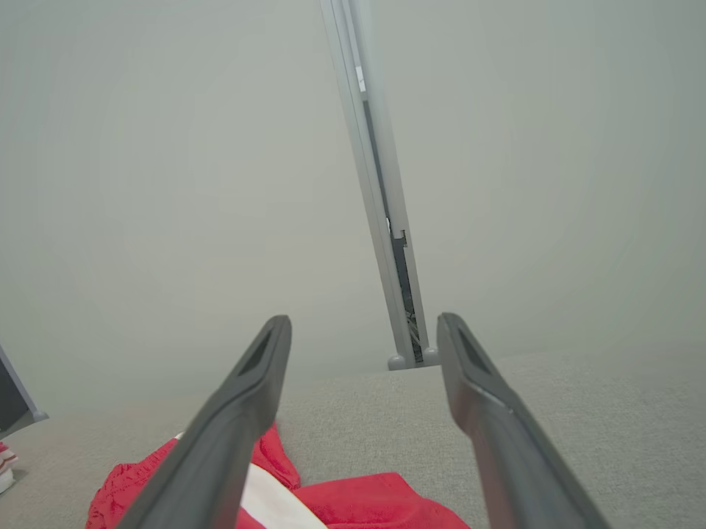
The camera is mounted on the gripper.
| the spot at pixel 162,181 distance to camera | 27.8 in |
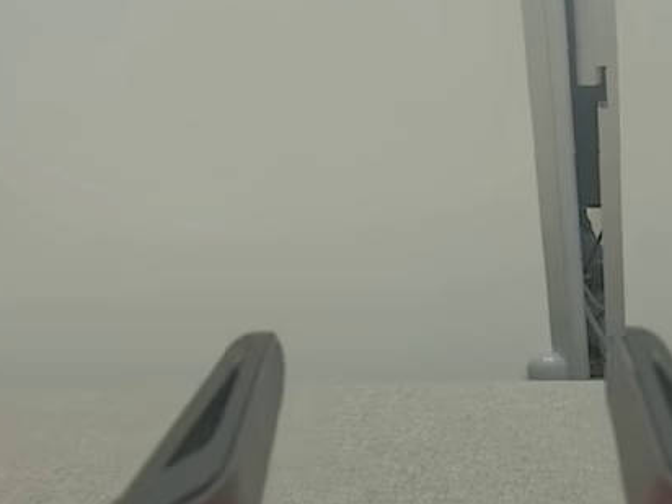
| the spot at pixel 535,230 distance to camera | 27.2 in |
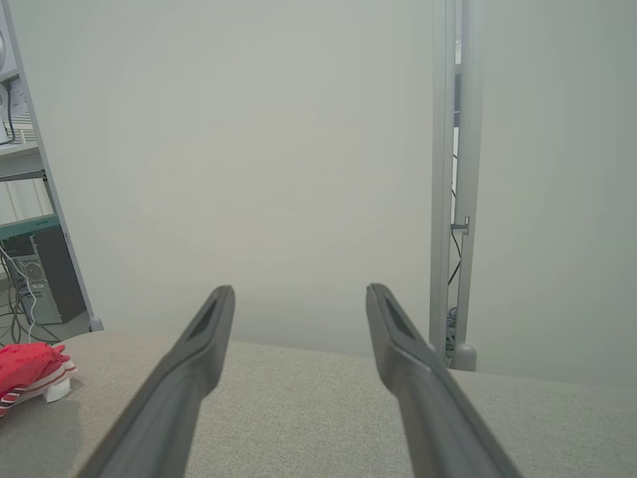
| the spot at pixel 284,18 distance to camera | 23.5 in |
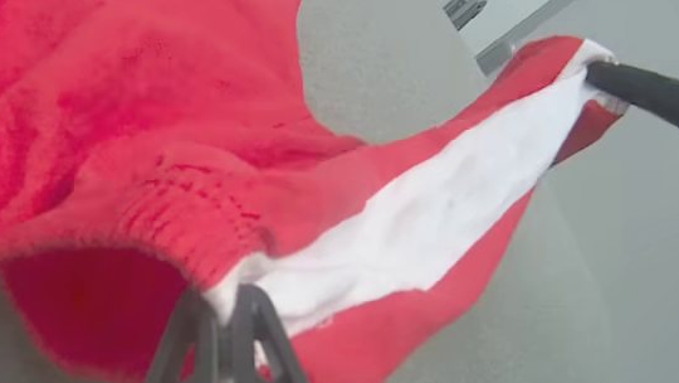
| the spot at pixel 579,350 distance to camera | 21.0 in |
